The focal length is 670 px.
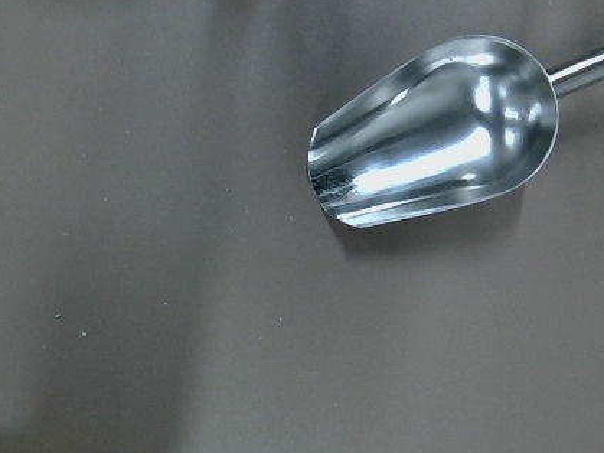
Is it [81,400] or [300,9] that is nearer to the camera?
[81,400]

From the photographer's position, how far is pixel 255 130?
42.1 cm

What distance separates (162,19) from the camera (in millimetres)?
429

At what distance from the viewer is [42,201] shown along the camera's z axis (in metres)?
0.409

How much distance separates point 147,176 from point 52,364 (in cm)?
12.6

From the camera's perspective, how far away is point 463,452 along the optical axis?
398 mm

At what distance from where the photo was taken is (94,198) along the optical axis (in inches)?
16.15

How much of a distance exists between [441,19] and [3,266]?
0.316 m

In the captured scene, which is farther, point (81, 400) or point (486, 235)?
point (486, 235)

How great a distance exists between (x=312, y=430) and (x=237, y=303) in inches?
3.48

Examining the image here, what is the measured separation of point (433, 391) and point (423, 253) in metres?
0.085

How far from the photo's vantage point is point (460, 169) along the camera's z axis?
1.305ft

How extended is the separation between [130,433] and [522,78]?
31.0 cm

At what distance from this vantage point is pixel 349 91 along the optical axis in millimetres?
428

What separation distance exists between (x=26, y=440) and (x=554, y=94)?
1.195ft

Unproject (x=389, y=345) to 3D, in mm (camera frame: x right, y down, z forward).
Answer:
(54, 73, 406)

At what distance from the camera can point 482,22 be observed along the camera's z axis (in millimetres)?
439

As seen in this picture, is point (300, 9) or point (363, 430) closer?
point (363, 430)

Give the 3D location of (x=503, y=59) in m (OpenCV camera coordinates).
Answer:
(0.118, -0.097, 0.393)

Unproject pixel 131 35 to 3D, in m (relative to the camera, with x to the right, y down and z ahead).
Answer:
(-0.108, -0.121, 0.427)

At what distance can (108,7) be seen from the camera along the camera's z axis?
42.9 cm
